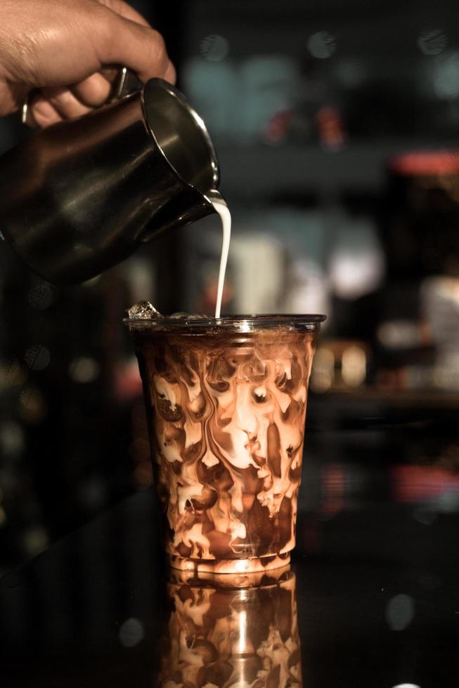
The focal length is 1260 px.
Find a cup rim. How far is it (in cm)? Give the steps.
Location: (230, 323)
Opposite edges: (124, 323), (325, 319)
Apparent size = sqrt((325 - 124)**2 + (323 - 319)**2) = 201 px
Real size ~ 9.3 cm
Distance = focal length * real size / apparent size = 1260 * 9.3 / 201 = 58.3 cm
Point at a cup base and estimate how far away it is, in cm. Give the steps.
Location: (230, 564)
Opposite edges: (169, 564), (289, 563)
Apparent size = sqrt((289 - 169)**2 + (564 - 563)**2) = 120 px
Real size ~ 5.5 cm
Distance = focal length * real size / apparent size = 1260 * 5.5 / 120 = 57.8 cm
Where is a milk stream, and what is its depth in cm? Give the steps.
Location: (225, 248)
Opposite edges: (219, 316), (222, 199)
Apparent size = sqrt((222 - 219)**2 + (316 - 199)**2) = 117 px
Real size ~ 6.5 cm
Distance = focal length * real size / apparent size = 1260 * 6.5 / 117 = 70.0 cm
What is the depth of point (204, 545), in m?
0.583
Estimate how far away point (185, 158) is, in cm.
76.4
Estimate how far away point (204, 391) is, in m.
0.583
